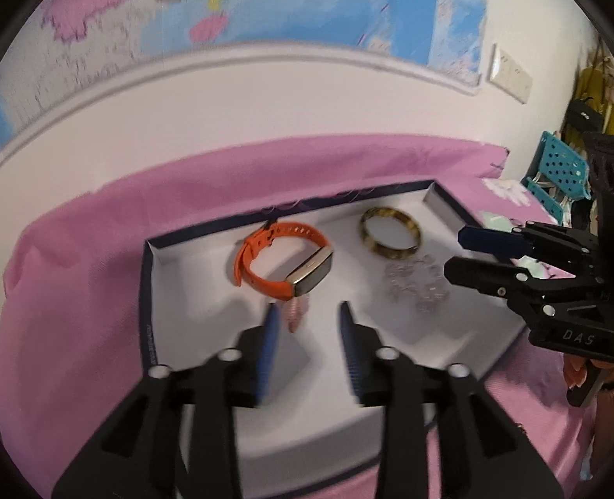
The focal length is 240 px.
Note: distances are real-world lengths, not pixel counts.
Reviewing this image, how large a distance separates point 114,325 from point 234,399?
14.6 cm

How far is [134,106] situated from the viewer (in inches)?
6.07

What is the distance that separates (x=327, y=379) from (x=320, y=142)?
23.9 centimetres

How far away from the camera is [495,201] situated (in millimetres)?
285

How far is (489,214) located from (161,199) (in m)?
0.40

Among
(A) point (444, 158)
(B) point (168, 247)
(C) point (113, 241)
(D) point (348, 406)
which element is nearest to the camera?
(D) point (348, 406)

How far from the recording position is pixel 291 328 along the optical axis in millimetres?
150

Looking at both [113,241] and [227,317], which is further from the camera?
[113,241]

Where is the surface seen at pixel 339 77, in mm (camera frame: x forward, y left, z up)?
(217, -37, 192)

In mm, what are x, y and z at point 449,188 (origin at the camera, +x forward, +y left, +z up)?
(279, -195, 83)

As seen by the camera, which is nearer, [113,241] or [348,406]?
[348,406]

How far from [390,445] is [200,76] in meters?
0.27

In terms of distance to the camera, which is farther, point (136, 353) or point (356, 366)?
point (136, 353)

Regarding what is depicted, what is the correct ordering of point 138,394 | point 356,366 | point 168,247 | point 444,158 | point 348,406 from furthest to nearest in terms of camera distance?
point 444,158, point 168,247, point 348,406, point 356,366, point 138,394

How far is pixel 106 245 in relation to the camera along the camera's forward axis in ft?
0.61

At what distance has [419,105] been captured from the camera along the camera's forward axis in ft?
0.91

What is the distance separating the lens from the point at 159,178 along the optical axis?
205 mm

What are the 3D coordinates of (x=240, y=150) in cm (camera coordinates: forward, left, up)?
(23.2, 7.0, 10.4)

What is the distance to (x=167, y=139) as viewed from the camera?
0.20 metres

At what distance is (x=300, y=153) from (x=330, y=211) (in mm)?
86

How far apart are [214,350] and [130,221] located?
6.93 inches

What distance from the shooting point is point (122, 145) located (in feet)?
0.57

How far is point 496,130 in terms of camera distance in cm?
37.1
